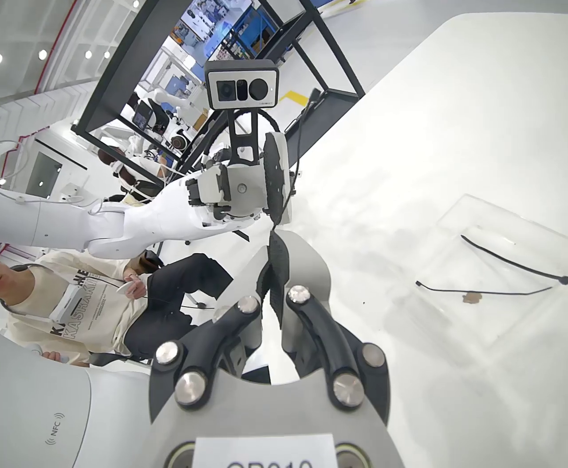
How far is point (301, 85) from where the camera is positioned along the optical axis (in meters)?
2.355

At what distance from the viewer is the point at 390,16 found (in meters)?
1.805

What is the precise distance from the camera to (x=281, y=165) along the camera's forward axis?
0.449ft

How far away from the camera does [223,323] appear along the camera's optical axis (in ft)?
0.243

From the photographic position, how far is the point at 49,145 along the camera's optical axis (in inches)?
102.34

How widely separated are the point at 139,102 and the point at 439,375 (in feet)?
6.465

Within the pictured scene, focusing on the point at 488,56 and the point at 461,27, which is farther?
the point at 461,27

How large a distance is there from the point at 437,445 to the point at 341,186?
1.032 feet

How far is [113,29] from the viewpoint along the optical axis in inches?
125.63

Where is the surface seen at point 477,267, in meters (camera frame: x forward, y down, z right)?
(0.185, 0.029, 0.182)

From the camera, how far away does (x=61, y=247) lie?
36.9cm

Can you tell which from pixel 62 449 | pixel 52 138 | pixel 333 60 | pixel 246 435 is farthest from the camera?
pixel 52 138

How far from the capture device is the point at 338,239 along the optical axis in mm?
309

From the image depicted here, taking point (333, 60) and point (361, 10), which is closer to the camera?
point (333, 60)

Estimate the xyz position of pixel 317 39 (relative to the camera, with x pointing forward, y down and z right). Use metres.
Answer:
(2.818, -2.759, 0.553)

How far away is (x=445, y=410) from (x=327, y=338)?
0.589 feet

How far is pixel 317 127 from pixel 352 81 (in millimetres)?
207

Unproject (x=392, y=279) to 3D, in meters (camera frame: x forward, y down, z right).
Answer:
(0.232, 0.050, 0.126)

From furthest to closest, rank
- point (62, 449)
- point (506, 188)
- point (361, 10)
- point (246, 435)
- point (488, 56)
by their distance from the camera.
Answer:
point (361, 10)
point (488, 56)
point (62, 449)
point (506, 188)
point (246, 435)

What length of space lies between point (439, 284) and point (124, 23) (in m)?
5.588

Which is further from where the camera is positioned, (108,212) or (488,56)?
(108,212)

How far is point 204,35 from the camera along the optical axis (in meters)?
3.138

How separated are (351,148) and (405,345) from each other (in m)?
0.317
